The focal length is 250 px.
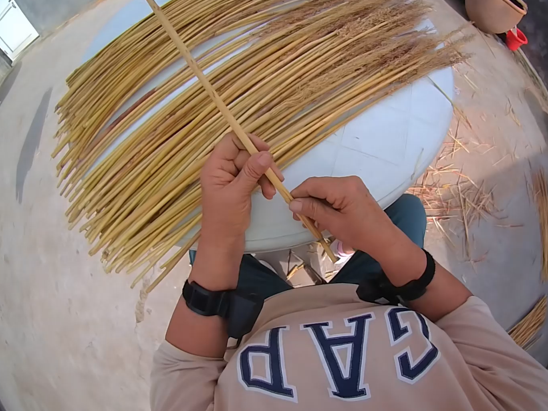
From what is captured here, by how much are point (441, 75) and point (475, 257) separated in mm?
1096

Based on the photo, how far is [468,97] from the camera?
113.8 centimetres

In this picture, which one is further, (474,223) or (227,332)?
(474,223)

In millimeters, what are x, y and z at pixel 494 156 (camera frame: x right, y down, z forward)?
(1360, -283, 1047)

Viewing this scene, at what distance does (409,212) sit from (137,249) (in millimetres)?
549

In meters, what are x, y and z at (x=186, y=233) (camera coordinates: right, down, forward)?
(-0.117, 0.038, 0.316)

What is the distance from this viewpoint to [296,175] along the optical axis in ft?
1.084

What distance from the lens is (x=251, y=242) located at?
0.313 meters

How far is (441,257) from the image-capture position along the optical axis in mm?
967

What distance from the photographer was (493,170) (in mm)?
1034

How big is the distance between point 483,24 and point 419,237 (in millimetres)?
2863

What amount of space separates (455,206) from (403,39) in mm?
988

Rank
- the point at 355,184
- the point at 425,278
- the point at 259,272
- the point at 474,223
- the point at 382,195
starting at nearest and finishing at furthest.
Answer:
1. the point at 355,184
2. the point at 425,278
3. the point at 382,195
4. the point at 259,272
5. the point at 474,223

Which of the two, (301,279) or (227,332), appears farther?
(301,279)

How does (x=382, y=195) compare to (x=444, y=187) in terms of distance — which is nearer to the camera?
(x=382, y=195)

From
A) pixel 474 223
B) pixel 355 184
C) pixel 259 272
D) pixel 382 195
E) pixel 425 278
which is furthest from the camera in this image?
pixel 474 223

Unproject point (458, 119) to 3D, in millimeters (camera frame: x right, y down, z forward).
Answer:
(1075, -491, 1081)

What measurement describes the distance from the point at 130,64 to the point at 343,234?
0.462m

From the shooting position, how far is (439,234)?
98.5 cm

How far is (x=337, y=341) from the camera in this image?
227 mm

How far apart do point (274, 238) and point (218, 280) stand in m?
0.088

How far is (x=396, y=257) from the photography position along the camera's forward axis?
9.29 inches

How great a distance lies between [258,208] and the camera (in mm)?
298
